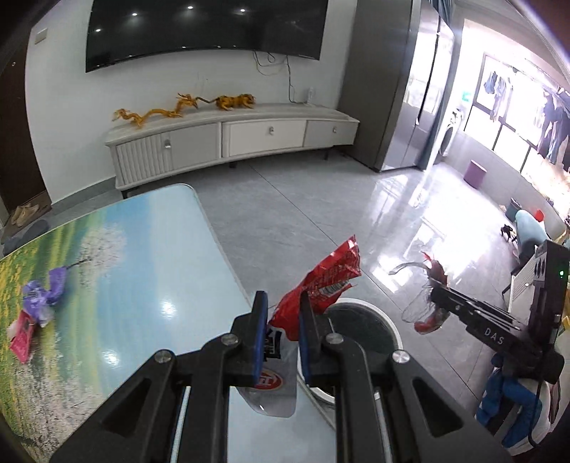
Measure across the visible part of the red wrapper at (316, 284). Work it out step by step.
Real size ≈ 2.1 cm
Edges: (306, 274), (334, 302)
Size in the image = √((334 − 306)² + (302 − 274)²) = 40 px
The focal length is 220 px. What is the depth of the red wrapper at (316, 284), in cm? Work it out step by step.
Depth = focal length × real size ÷ size in the image = 220 × 2.1 ÷ 40 = 11.6 cm
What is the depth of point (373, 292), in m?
0.822
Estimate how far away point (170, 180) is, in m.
1.210
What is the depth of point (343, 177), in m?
1.514
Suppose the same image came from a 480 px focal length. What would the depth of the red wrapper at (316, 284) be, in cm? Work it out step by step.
Depth = focal length × real size ÷ size in the image = 480 × 2.1 ÷ 40 = 25.2 cm
